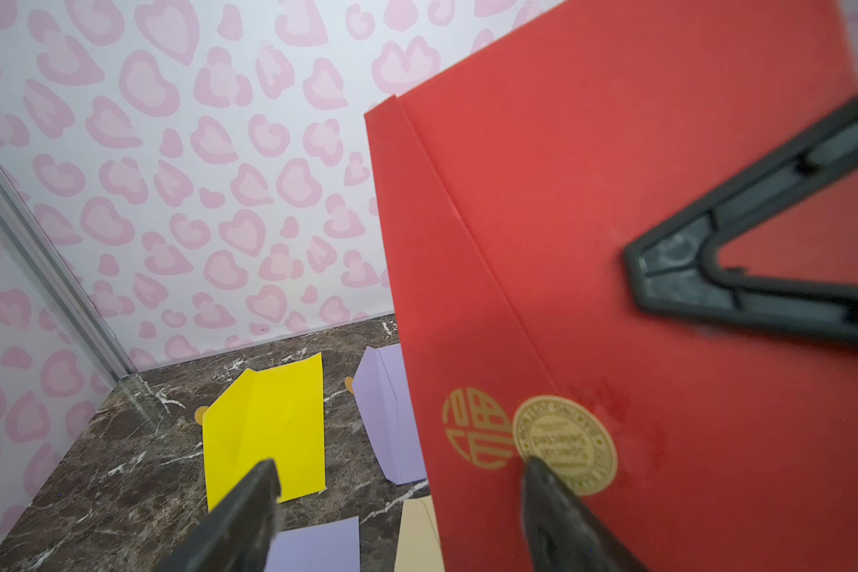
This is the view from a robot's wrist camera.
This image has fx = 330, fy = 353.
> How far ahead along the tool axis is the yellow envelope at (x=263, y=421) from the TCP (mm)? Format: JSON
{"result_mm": 263}
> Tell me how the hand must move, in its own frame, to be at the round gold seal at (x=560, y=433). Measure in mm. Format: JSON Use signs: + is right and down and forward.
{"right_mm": 42, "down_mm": -19, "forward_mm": -3}
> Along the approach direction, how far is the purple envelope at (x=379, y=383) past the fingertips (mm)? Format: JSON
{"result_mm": 303}
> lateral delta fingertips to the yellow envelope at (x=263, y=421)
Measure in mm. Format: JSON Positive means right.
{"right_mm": -184}
